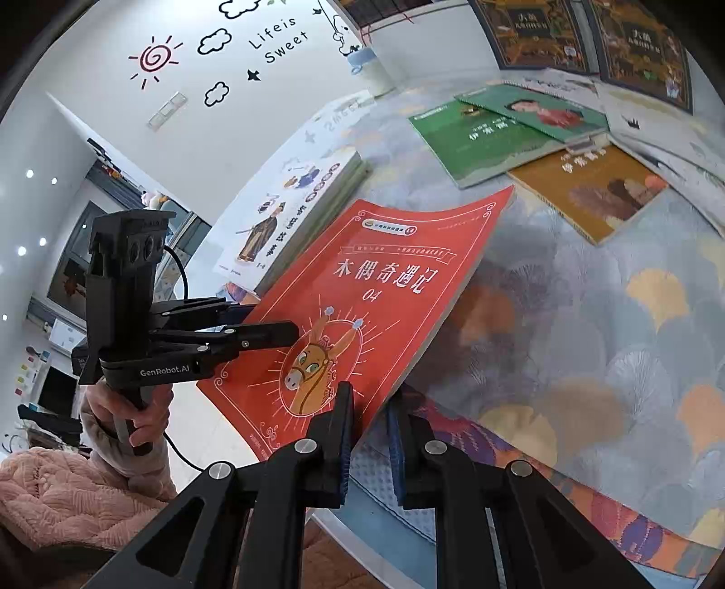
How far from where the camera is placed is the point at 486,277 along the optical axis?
192 millimetres

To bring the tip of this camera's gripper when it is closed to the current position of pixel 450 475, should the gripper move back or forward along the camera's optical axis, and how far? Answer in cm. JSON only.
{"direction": "back", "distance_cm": 6.5}

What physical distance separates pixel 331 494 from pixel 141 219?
18.0 cm

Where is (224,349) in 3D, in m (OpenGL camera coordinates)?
(-0.086, -0.017, -0.154)

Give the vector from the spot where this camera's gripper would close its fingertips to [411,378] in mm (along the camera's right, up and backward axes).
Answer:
(31, -4, -61)

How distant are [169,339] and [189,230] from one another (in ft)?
5.520

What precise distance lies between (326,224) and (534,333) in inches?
10.29

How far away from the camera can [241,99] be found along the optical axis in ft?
3.702

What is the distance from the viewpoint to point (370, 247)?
213mm

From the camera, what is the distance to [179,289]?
60.4 cm

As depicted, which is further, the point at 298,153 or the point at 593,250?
the point at 298,153

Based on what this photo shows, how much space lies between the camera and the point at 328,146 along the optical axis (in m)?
0.474

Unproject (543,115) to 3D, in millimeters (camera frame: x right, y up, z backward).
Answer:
(209, 241, -208)

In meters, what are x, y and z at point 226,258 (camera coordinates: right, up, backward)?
(-0.212, 0.097, -0.379)

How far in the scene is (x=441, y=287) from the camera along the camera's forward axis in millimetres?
148

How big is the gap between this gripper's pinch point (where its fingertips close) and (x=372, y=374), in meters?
0.013

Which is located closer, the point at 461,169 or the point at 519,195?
the point at 519,195

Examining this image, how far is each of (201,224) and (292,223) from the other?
5.040ft

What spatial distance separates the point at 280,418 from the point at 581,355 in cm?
19.5

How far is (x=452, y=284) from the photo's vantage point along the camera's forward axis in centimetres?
14.3

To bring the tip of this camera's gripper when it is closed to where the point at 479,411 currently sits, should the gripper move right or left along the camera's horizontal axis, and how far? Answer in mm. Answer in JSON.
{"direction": "right", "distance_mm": 69}

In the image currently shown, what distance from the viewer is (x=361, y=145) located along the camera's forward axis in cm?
38.9

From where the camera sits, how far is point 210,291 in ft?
1.477

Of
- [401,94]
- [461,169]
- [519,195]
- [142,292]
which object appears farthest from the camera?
[401,94]

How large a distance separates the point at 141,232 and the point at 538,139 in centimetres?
35.5

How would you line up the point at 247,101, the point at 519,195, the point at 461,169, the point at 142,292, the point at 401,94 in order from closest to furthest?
the point at 142,292, the point at 519,195, the point at 461,169, the point at 401,94, the point at 247,101
